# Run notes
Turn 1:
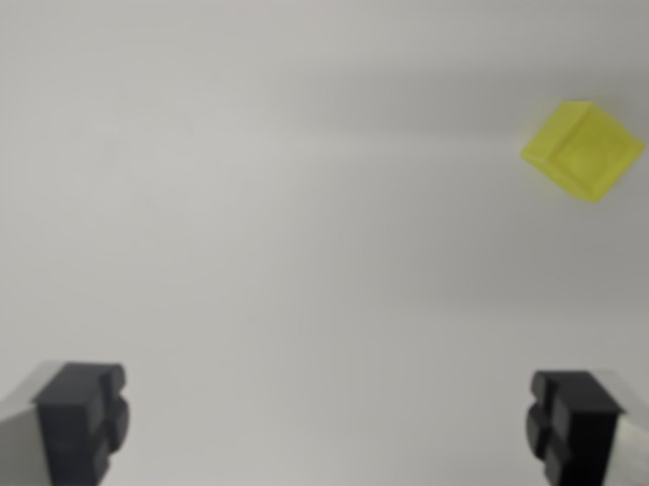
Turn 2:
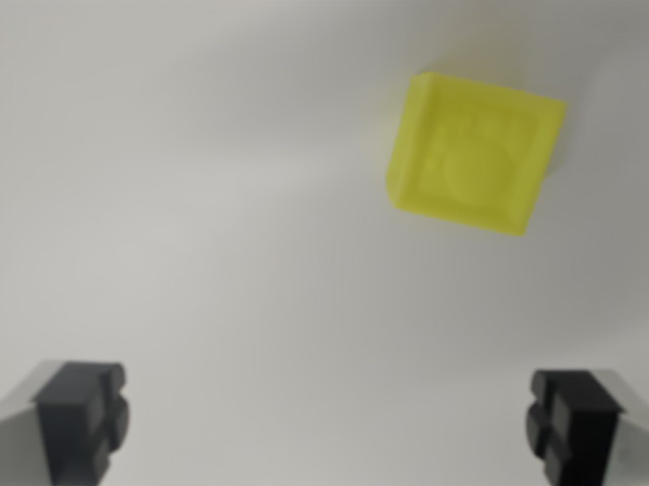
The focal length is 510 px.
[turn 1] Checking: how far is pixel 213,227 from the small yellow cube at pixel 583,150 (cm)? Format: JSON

{"estimate_cm": 30.2}

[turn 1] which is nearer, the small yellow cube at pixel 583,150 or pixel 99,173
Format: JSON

{"estimate": "small yellow cube at pixel 583,150"}

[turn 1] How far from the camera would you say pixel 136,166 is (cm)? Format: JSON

{"estimate_cm": 44.2}

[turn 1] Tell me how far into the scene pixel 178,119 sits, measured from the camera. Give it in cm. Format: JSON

{"estimate_cm": 43.1}

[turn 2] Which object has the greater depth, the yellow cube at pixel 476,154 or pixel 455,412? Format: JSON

{"estimate": "pixel 455,412"}

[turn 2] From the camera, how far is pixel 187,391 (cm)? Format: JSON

{"estimate_cm": 28.9}

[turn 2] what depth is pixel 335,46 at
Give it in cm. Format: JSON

{"estimate_cm": 23.8}

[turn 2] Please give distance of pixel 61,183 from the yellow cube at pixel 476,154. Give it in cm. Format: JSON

{"estimate_cm": 19.9}

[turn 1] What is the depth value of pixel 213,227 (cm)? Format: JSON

{"estimate_cm": 45.3}

